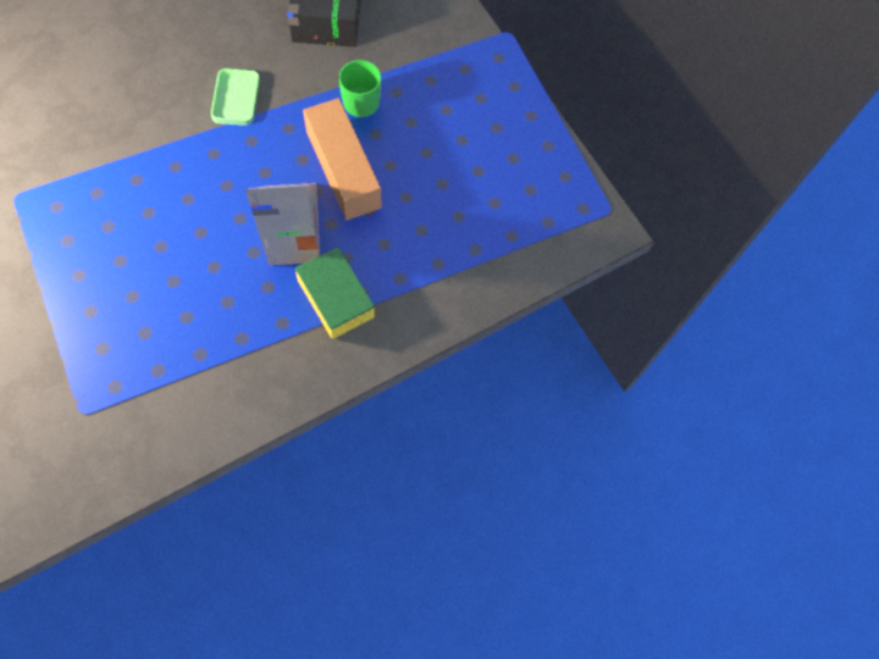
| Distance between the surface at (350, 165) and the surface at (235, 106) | 19.3 cm |
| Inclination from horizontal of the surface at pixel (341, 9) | 0° |
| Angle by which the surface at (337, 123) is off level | 0° |
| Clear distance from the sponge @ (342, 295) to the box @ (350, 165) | 5.2 cm |
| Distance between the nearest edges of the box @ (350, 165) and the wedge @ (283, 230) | 1.5 cm |
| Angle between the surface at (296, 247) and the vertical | 0° |
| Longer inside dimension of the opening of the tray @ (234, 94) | 7.2 cm |
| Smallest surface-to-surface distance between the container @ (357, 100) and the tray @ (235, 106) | 10.8 cm |
